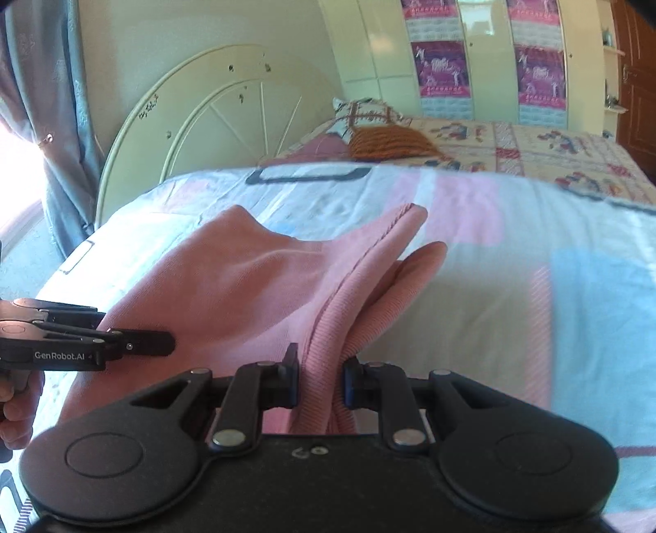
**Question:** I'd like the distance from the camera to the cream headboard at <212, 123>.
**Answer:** approx. 1117 mm

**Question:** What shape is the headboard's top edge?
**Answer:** A curved arch

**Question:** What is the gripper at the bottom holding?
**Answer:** It is holding a folded pink cloth.

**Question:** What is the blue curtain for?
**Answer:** Covering the window

